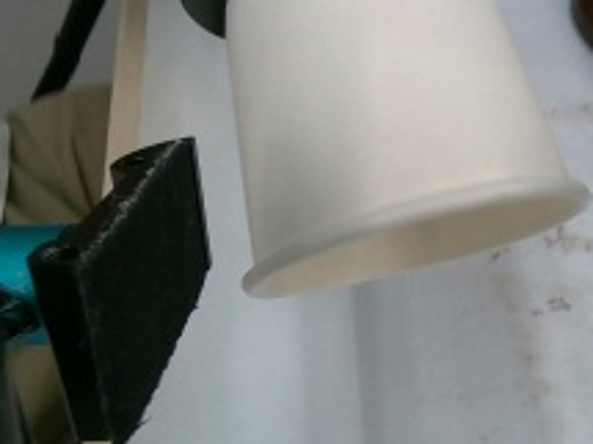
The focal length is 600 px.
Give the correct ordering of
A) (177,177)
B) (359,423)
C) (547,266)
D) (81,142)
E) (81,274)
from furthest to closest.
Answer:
(81,142) > (547,266) > (359,423) > (177,177) > (81,274)

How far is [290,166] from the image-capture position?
0.100 meters

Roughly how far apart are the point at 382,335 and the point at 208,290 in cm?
6.8

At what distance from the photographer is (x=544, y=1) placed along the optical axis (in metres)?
0.314

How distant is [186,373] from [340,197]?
14.5 cm

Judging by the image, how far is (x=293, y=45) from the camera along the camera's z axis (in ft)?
0.342

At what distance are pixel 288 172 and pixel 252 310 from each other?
0.136m

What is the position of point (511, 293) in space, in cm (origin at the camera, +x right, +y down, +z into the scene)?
(8.4, 2.8, 22.7)

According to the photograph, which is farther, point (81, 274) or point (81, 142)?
point (81, 142)

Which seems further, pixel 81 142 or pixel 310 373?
pixel 81 142

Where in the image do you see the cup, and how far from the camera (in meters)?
(370, 56), 0.097 meters

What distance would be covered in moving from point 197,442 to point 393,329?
0.078 metres

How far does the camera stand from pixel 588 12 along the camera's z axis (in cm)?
29.4

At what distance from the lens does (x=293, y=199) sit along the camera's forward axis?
0.099m

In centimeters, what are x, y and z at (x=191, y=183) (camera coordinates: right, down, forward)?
(-1.8, -0.7, 10.6)

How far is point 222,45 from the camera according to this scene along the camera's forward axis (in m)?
0.302

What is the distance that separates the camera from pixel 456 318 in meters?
0.223

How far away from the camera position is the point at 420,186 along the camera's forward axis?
0.287 feet
